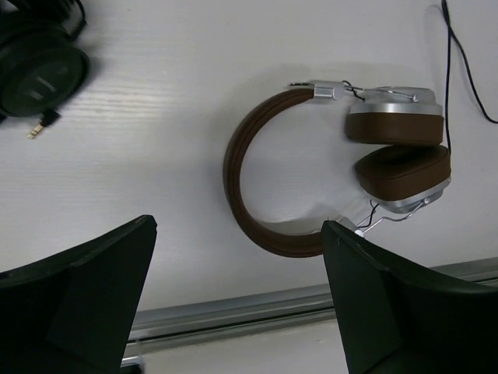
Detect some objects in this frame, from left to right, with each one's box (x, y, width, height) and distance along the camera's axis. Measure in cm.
1. black headphones: [0, 0, 90, 138], 18.9 cm
2. brown headphones: [223, 81, 228, 177], 25.2 cm

